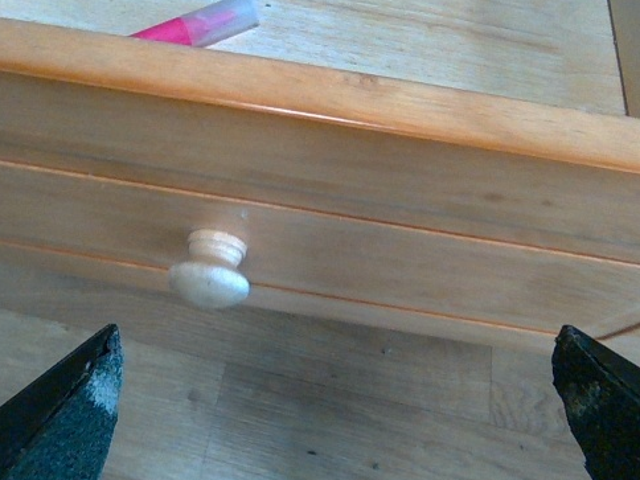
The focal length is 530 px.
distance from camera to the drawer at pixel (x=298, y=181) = 12.4cm
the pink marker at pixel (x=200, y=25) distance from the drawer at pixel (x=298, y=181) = 14.9cm
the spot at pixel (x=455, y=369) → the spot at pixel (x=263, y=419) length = 18.1cm
